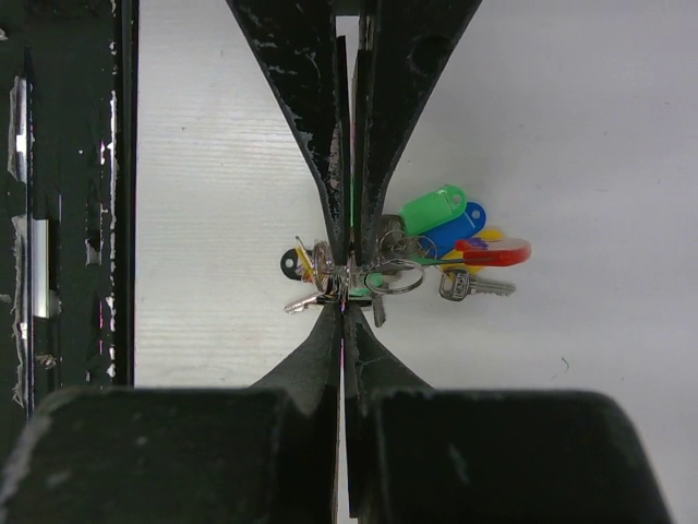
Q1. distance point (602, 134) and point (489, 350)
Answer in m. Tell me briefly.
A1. Roughly 0.167 m.

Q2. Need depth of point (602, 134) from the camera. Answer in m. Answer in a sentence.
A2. The camera is 0.288 m from point (602, 134).

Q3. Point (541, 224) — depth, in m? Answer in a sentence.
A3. It's roughly 0.291 m from the lens.

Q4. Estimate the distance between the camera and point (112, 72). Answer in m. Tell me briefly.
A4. Approximately 0.291 m.

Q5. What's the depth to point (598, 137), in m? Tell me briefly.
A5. Roughly 0.288 m from the viewpoint.

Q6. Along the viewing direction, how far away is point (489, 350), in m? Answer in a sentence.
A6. That's 0.295 m.

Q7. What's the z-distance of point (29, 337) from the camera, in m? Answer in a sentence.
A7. Point (29, 337) sits about 0.297 m away.

